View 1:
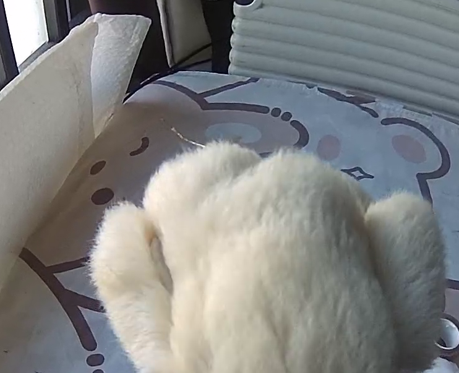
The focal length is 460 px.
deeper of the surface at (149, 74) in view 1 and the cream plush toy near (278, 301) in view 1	the surface at (149, 74) in view 1
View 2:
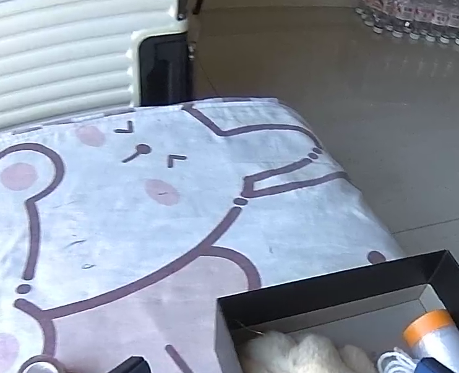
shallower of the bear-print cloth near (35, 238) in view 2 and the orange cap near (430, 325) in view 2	the orange cap
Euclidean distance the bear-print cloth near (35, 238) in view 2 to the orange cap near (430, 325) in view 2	37.3 centimeters
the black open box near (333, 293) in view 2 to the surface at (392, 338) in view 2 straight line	7.8 centimeters
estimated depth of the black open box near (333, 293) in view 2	34.1 centimeters
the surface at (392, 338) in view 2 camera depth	36.0 centimeters
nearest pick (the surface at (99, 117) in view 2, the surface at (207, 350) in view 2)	the surface at (207, 350) in view 2
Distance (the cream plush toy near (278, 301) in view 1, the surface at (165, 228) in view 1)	3.6 centimeters
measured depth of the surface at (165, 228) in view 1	11.7 centimeters
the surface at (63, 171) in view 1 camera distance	50.2 centimeters
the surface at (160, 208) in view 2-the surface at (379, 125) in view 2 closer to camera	the surface at (160, 208) in view 2
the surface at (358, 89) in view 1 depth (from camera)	62.2 centimeters
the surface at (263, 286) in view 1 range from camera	9.8 centimeters
